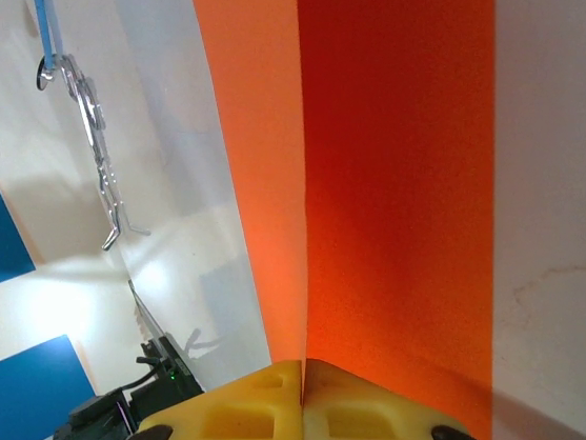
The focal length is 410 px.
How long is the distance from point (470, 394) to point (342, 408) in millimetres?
34

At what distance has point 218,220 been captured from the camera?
192 mm

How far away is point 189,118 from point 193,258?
0.109 m

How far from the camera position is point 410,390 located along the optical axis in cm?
10.4

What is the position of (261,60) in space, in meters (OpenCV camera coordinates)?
(-0.008, -0.042, 0.111)

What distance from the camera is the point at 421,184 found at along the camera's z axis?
0.255 feet

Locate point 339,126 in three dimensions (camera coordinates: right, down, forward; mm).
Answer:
(10, -21, 92)

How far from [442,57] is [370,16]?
17 mm

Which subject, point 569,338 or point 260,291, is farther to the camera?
point 260,291

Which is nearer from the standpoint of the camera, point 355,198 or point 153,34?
point 355,198

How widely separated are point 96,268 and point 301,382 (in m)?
0.717

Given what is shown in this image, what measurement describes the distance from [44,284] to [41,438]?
0.887 ft

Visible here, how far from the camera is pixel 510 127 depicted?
0.198ft

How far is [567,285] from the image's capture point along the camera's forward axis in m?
0.061

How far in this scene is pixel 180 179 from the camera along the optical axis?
0.731 feet

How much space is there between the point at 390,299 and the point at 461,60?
5.5cm

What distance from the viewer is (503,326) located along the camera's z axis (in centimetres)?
7.4

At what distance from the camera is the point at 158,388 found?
1.547 feet

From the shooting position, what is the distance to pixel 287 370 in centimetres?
8.3

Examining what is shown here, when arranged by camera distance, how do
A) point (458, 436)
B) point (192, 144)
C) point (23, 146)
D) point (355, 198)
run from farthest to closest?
point (23, 146)
point (192, 144)
point (355, 198)
point (458, 436)

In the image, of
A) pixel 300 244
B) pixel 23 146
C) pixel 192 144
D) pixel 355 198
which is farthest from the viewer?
pixel 23 146

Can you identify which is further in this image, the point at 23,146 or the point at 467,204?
the point at 23,146

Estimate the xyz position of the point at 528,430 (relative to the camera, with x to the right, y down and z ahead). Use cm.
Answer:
(4.5, 4.0, 7.6)
